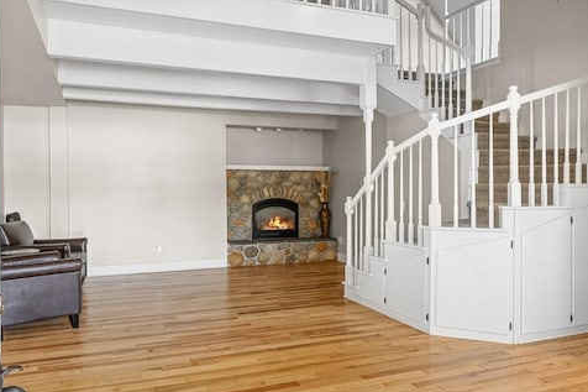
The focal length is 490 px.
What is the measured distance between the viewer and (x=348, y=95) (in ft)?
21.0

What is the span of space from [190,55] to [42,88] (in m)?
2.18

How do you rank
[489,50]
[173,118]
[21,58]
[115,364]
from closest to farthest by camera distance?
[115,364] < [21,58] < [489,50] < [173,118]

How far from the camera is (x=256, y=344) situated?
400cm

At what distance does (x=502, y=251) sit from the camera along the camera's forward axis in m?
3.94

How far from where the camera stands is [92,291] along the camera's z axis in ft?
19.9

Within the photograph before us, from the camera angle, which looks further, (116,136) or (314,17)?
(116,136)

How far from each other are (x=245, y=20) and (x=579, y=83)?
2.99 meters

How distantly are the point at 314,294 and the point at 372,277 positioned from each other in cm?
95

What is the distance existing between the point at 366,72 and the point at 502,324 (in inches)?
119

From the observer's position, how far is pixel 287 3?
442 centimetres

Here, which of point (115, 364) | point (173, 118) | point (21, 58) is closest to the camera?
point (115, 364)

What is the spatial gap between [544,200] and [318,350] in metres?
2.24

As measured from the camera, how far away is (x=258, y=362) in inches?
141

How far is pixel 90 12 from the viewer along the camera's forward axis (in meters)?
4.08

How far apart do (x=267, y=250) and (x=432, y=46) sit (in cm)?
453

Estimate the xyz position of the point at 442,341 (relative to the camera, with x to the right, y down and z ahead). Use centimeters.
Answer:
(122, 119, 400)

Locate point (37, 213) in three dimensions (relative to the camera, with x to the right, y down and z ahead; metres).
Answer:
(-3.61, 0.24, 6.93)

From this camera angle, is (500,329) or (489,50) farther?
(489,50)

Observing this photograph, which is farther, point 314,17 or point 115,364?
point 314,17

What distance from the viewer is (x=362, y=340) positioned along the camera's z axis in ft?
13.3

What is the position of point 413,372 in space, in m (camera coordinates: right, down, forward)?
(0.81, 1.20, 3.34)

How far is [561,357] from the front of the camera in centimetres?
362
